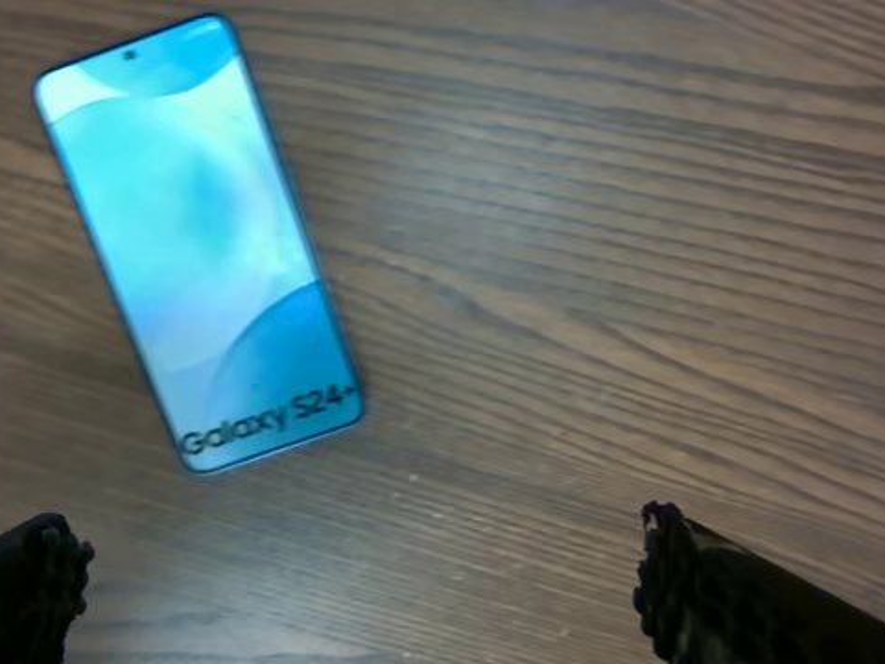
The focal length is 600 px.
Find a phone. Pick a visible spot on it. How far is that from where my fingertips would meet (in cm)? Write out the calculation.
Where the fingertips would meet: at (361, 545), depth ≈ 9.5 cm
Phone: at (150, 107), depth ≈ 21.0 cm
Forward = object depth - fingertip depth = 21.0 - 9.5 = 11.5 cm
Right of the fingertips ≈ -7.5 cm
Down from the fingertips ≈ -11.3 cm
Total distance = sqrt(forward^2 + right^2 + down^2) = sqrt(11.5^2 + (-7.5)^2 + (-11.3)^2) = 17.8 cm
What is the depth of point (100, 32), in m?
0.214
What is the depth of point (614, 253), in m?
0.236
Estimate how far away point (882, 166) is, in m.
0.236
